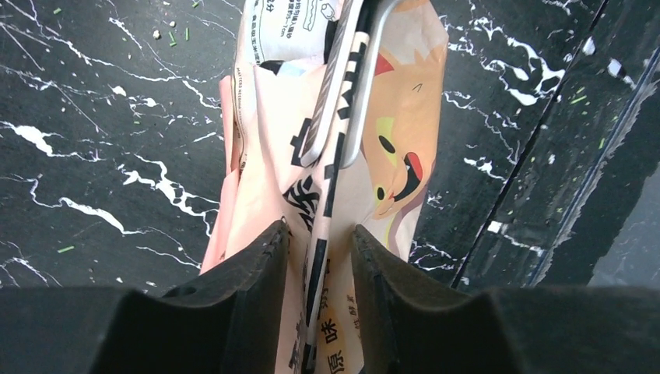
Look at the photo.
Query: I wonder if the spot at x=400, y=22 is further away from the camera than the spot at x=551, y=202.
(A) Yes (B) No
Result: (B)
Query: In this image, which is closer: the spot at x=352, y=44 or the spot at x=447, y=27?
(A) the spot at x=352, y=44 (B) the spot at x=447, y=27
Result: (A)
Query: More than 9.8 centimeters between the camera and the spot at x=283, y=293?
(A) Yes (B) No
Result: (A)
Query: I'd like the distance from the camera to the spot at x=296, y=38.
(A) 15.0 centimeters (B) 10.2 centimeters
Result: (A)
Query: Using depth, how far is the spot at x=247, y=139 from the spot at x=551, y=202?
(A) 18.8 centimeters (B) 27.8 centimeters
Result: (B)
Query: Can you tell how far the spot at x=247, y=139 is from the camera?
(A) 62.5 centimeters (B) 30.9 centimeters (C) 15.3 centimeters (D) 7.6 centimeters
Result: (C)
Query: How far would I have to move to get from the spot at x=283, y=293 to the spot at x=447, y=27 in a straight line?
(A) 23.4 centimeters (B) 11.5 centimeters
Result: (A)
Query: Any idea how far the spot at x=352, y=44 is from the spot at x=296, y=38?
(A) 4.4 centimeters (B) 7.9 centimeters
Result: (A)
